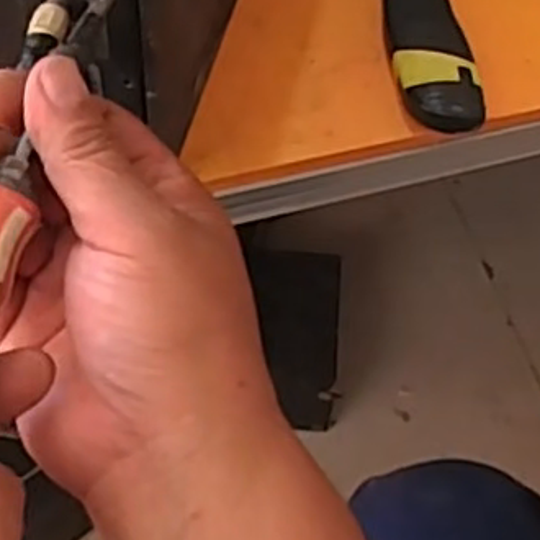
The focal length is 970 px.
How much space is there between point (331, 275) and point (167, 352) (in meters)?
0.642

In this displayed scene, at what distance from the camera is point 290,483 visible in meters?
0.277

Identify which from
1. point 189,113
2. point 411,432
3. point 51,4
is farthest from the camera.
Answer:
point 411,432

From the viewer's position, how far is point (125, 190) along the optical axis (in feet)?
0.905

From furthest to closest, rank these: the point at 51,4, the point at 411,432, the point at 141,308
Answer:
the point at 411,432 > the point at 51,4 > the point at 141,308

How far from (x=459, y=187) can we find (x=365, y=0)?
60.7cm

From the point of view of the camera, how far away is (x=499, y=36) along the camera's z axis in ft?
1.631

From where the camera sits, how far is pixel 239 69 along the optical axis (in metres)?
0.474

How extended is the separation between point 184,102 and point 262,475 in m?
0.206

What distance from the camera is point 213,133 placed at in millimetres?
453

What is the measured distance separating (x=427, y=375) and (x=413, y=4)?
564 mm

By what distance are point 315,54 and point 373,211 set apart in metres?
0.617

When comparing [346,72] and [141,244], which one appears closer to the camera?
[141,244]

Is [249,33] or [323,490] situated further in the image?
[249,33]

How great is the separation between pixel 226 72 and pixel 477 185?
64.8cm

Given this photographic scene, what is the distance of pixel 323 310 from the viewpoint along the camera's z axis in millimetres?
904

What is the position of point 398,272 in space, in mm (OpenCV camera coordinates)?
(138, 2, 1048)

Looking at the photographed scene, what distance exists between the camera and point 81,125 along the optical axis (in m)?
0.282

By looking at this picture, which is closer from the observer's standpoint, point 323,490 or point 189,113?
point 323,490

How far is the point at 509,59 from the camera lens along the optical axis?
0.489 m

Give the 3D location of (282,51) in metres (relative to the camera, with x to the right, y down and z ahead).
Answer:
(0.006, -0.110, 0.482)

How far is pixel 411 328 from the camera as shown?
40.05 inches

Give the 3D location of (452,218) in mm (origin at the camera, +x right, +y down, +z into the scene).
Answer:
(203, -57, 1076)
